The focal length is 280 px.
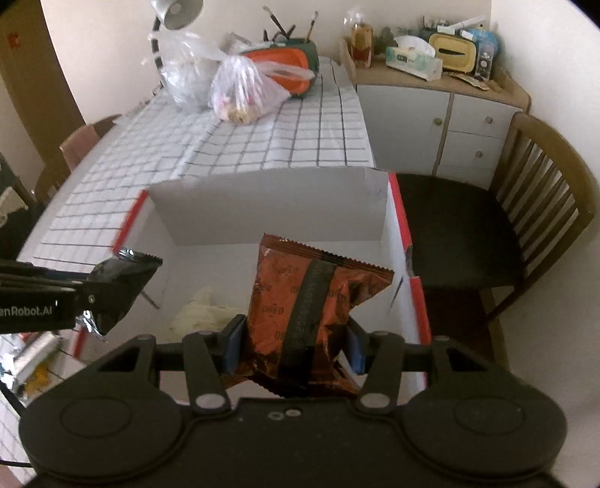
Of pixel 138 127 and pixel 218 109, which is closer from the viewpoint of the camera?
pixel 218 109

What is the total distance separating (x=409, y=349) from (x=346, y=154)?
1.374ft

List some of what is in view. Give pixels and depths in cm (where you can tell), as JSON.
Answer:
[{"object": "wooden chair", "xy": [540, 210]}, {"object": "crinkled orange packet", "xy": [311, 312], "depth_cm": 11.6}]

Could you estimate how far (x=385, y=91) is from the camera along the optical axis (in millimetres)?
631

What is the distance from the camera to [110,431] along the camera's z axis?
0.039 metres

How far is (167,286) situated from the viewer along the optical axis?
32.6 centimetres

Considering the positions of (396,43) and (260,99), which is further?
(396,43)

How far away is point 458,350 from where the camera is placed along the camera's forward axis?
2.89 inches

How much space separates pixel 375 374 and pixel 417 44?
2.865 feet

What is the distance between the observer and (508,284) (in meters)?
0.621

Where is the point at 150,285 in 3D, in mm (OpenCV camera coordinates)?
(-168, 35, 294)

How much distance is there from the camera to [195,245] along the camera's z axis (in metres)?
0.357

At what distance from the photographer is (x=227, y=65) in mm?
479

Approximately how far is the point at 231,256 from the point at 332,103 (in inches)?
17.90

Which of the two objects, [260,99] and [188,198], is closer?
[188,198]

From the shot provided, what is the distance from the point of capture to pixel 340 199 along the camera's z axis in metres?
0.284

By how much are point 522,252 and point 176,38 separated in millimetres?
1054

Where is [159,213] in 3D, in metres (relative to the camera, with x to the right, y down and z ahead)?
(-0.167, -0.052, 0.312)
